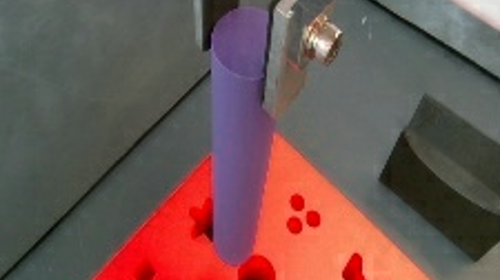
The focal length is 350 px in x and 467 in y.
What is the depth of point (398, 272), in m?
0.327
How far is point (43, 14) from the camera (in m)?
0.382
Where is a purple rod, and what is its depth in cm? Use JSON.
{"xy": [243, 156], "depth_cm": 17.8}
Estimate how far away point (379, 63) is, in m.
0.529
